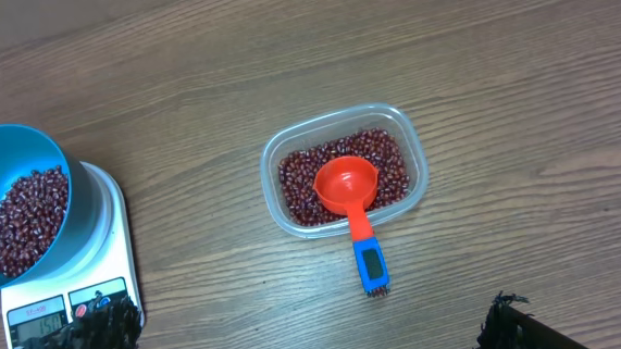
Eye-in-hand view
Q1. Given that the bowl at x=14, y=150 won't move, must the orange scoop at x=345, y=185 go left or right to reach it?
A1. left

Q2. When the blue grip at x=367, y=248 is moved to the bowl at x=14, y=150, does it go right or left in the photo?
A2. left

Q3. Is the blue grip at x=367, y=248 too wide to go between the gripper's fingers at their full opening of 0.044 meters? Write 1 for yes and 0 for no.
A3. 0

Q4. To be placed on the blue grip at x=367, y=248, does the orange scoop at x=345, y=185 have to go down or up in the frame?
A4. down

